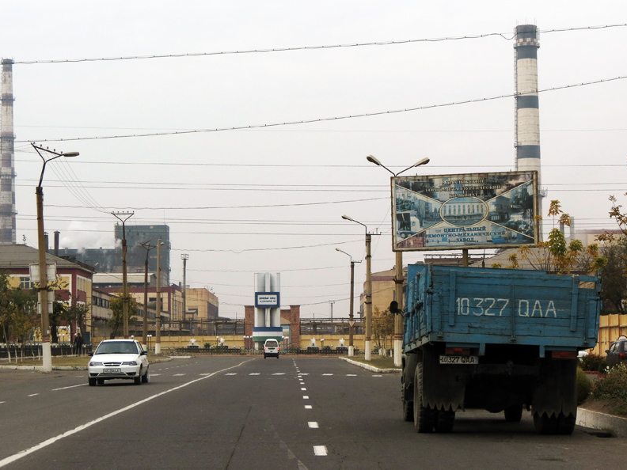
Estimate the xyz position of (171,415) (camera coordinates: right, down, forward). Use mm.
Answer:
(-2783, 3544, 17497)

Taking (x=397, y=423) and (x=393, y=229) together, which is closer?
(x=397, y=423)

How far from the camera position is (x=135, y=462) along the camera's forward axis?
1069 cm

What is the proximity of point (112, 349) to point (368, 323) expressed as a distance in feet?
102

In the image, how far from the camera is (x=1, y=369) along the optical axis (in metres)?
45.2

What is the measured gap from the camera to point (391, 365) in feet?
163

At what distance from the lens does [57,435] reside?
1373 cm

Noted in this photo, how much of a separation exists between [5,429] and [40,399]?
8.12 metres

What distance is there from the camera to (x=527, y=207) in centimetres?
3614

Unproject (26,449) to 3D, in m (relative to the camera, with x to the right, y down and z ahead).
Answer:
(-3.86, 2.88, 12.02)

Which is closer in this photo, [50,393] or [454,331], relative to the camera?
[454,331]

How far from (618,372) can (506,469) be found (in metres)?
8.72

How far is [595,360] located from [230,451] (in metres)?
30.5

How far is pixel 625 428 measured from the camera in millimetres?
14396

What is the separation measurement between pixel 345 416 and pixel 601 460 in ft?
24.7

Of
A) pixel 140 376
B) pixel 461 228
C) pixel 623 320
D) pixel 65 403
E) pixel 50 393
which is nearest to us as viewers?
pixel 65 403

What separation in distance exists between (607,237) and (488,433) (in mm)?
8464

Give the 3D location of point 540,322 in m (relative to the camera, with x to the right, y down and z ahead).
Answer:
(3.36, 1.30, 13.19)

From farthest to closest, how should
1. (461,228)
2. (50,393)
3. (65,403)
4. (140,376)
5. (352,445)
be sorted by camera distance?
1. (461,228)
2. (140,376)
3. (50,393)
4. (65,403)
5. (352,445)

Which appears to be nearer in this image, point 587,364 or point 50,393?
point 50,393

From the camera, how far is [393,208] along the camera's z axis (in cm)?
3709

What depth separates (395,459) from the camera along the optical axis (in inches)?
438

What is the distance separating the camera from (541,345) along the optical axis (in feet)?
42.7
